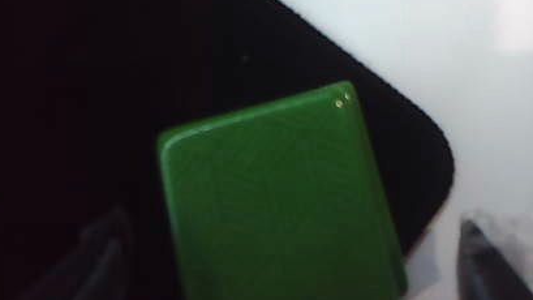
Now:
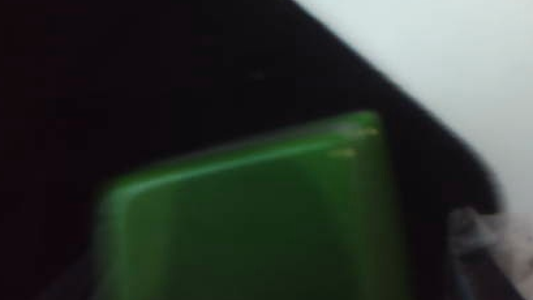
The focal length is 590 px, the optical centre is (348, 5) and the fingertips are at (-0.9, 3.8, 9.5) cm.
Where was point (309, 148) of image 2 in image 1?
[312, 99]
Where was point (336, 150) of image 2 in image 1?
[334, 101]
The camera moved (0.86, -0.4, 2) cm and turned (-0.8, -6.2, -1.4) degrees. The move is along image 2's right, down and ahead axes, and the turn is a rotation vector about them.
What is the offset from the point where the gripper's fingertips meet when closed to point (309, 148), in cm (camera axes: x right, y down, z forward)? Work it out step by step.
Same point in image 1: (312, 99)
Lens distortion: small
Corrected for the turn = (312, 99) rotated by (0.8, 6.2, 1.4) degrees = (374, 90)
Disparity in x = 374 - 309 = 65 px
Pixels from centre = 374 - 348 = 26 px
Depth = (focal length * move right - pixels from centre * move ahead) / disparity = (590 * 0.86 - 26 * 2) / 65 = (507.4 - 52) / 65 = 455.4 / 65 = 7.0 cm
Right of the camera = (x - centre x) * depth / focal length = (309 - 348) * 7.0 / 590 = -0.5 cm
Down from the camera = (y - centre y) * depth / focal length = (148 - 5) * 7.0 / 590 = 1.7 cm
Offset = (right, down, depth) - fingertips = (-0.5, 1.7, 7.0) - (-0.9, 3.8, 9.5) = (0.4, -2.1, -2.5) cm
If I closed now, would that point be between the fingertips? no
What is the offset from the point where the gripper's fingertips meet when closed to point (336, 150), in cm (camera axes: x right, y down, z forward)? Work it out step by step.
Same point in image 1: (334, 101)
Lens distortion: small
Corrected for the turn = (334, 101) rotated by (0.8, 6.2, 1.4) degrees = (396, 93)
Disparity in x = 396 - 336 = 60 px
Pixels from centre = 396 - 348 = 48 px
Depth = (focal length * move right - pixels from centre * move ahead) / disparity = (590 * 0.86 - 48 * 2) / 60 = (507.4 - 96) / 60 = 411.4 / 60 = 6.9 cm
Right of the camera = (x - centre x) * depth / focal length = (336 - 348) * 6.9 / 590 = -0.1 cm
Down from the camera = (y - centre y) * depth / focal length = (150 - 5) * 6.9 / 590 = 1.7 cm
Offset = (right, down, depth) - fingertips = (-0.1, 1.7, 6.9) - (-0.9, 3.8, 9.5) = (0.8, -2.1, -2.6) cm
If I closed now, would that point be between the fingertips? no
